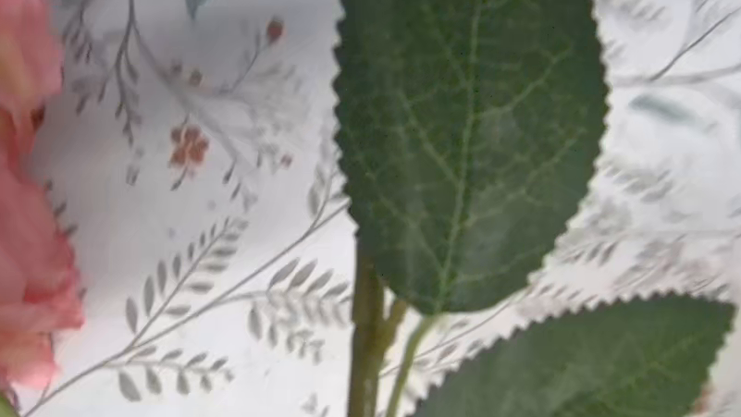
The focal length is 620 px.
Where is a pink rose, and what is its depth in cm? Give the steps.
Location: (17, 283)
Edge pixels: (5, 387), (10, 137)
Size in the image = √((10 − 5)² + (387 − 137)²) = 250 px
Physical size ≈ 5.9 cm
Depth = focal length × physical size ÷ size in the image = 620 × 5.9 ÷ 250 = 14.6 cm
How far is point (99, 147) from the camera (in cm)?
19.9
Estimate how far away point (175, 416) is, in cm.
19.3
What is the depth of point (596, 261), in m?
0.244
